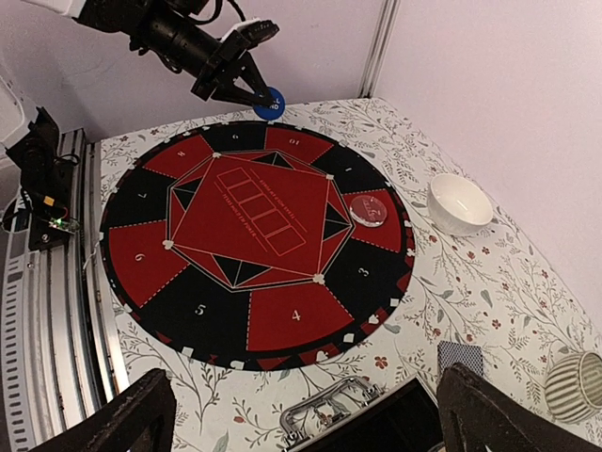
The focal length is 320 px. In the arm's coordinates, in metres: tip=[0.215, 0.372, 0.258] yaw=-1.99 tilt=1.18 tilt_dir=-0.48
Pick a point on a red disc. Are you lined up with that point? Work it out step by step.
Red disc: at (369, 211)
Going straight down, the gripper lands at: (272, 439)
Gap right in the image ~ 0.137 m
Gap up in the image ~ 0.324 m
Image right, in the arm's axes = (cos(yaw), sin(yaw)) = (cos(-1.99), sin(-1.99)) = (-0.407, -0.913)
Image up, in the arm's axes = (-sin(yaw), cos(yaw)) = (0.913, -0.407)
Move = gap right * image right + gap up * image up = 0.137 * (-0.407, -0.913) + 0.324 * (0.913, -0.407) = (0.240, -0.257) m
New position = tip + move = (0.215, 0.372) + (0.240, -0.257) = (0.455, 0.115) m
Distance to move = sqrt(0.240**2 + (-0.257)**2) = 0.352 m
Lined up (within 0.02 m)? 0.352 >= 0.02, so no
